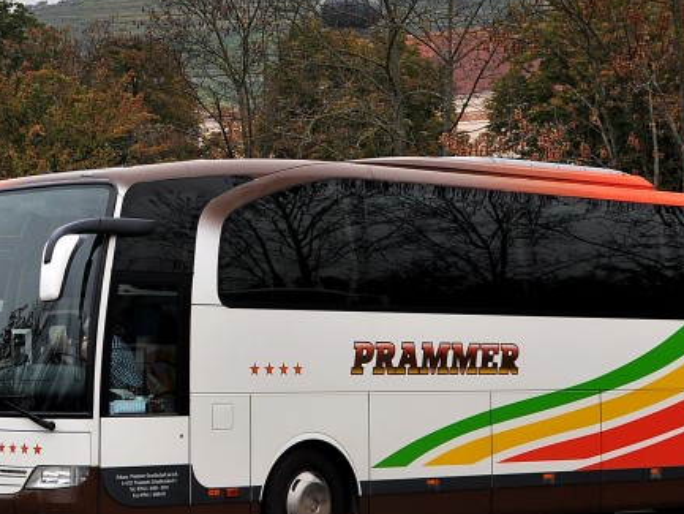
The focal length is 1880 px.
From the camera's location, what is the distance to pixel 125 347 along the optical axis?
14153mm

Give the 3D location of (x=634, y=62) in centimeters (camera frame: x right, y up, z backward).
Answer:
(392, 264, -2595)

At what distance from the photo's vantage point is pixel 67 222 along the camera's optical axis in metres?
14.5

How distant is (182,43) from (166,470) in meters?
29.9

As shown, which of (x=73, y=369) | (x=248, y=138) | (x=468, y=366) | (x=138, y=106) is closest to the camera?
(x=73, y=369)

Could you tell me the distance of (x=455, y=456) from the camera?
16.5 meters

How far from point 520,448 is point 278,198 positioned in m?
3.51

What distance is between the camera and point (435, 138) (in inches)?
1855

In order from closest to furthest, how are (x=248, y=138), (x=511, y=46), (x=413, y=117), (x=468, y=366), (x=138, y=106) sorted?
(x=468, y=366)
(x=511, y=46)
(x=248, y=138)
(x=413, y=117)
(x=138, y=106)

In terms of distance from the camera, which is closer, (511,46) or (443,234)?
(443,234)

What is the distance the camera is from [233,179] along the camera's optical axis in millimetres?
14902

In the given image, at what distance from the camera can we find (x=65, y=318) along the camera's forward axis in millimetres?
14128

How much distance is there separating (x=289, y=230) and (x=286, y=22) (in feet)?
95.8

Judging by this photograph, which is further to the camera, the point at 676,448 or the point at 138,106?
the point at 138,106

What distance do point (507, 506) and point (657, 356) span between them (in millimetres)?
2286

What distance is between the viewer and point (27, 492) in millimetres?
13979

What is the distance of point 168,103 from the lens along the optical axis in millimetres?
74664

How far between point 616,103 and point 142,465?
1925 cm

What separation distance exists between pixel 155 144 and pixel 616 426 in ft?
136

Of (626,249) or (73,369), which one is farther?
(626,249)

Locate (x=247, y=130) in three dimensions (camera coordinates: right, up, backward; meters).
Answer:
(-2.14, 2.86, -42.72)

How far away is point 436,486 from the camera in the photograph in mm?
16272

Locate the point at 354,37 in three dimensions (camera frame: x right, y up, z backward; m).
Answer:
(0.31, 5.29, -45.49)
